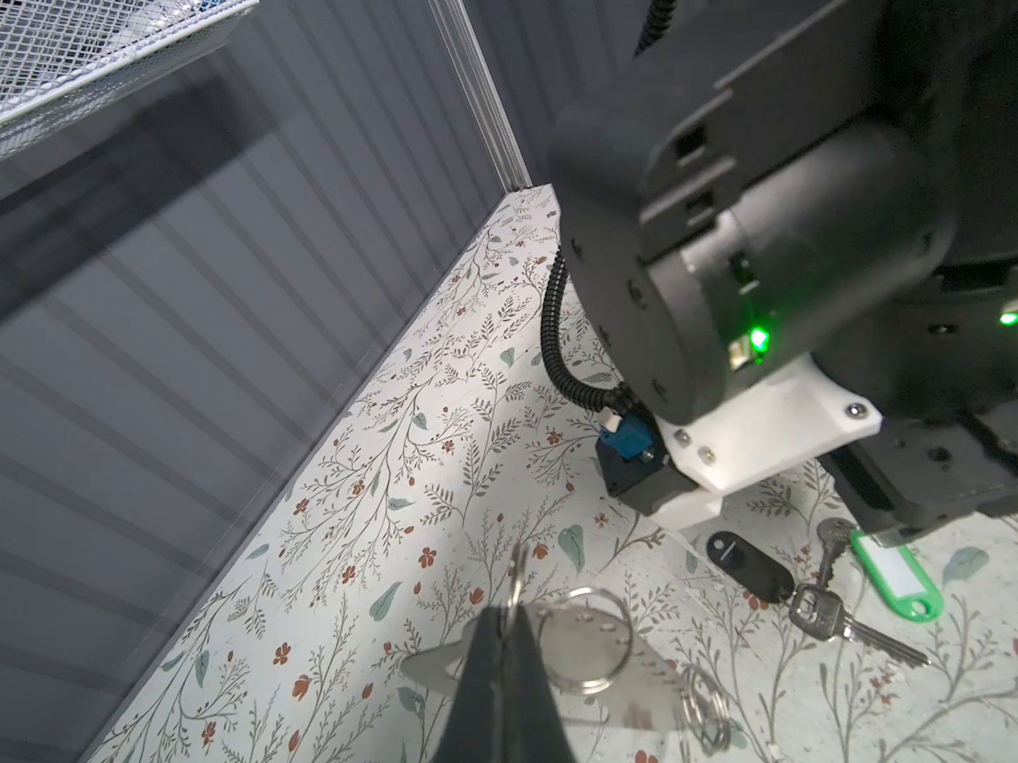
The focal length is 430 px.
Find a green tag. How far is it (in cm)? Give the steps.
Location: (904, 583)
Opposite edges: (878, 587), (916, 559)
Size in the image = √((916 - 878)² + (587 - 559)²) = 47 px
Actual size ≈ 2.4 cm
Distance = focal length · actual size / size in the image = 430 · 2.4 / 47 = 22.0 cm
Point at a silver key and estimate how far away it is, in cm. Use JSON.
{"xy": [822, 617], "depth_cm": 22.4}
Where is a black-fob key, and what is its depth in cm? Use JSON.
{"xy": [754, 569], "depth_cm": 24.9}
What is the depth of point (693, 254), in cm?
7.9
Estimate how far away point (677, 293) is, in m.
0.079
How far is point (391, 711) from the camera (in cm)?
29.1
